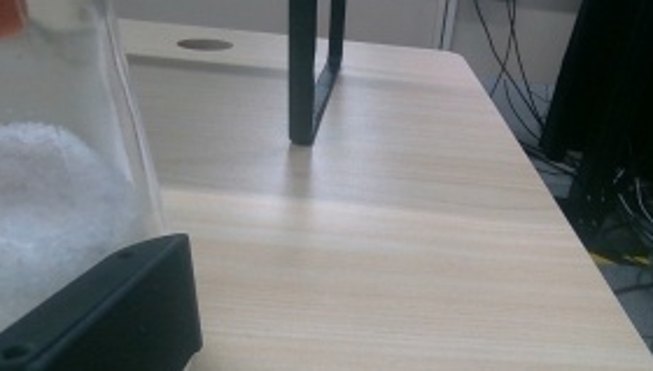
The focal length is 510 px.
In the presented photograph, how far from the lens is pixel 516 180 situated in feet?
0.866

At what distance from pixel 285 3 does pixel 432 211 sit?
1.517 metres

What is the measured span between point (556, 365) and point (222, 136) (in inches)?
8.61

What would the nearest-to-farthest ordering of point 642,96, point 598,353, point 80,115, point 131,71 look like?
point 80,115
point 598,353
point 131,71
point 642,96

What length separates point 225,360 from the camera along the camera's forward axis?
0.142 m

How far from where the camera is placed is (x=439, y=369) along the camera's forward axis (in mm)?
138

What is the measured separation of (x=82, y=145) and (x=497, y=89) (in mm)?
1688

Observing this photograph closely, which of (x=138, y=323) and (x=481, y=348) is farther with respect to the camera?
(x=481, y=348)

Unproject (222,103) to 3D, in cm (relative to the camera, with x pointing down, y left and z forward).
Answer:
(-5.4, 6.7, 35.2)

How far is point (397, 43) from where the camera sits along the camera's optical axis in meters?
1.610

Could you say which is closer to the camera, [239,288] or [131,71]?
[239,288]

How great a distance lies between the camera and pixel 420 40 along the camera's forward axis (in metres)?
1.596

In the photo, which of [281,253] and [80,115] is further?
[281,253]

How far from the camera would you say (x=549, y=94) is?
1616 mm

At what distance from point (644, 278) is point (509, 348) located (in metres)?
1.339

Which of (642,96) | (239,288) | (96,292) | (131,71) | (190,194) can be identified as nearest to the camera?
(96,292)

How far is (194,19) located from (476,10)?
2.892 feet

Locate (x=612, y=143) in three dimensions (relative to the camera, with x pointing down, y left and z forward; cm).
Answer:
(-11.4, -75.7, 126.8)

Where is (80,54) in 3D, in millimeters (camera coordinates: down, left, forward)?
(-21, 39, 89)

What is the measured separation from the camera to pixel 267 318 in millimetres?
159

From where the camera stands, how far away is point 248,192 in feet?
0.780

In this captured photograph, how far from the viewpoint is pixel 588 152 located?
1.333m

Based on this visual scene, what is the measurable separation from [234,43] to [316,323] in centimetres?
42.0
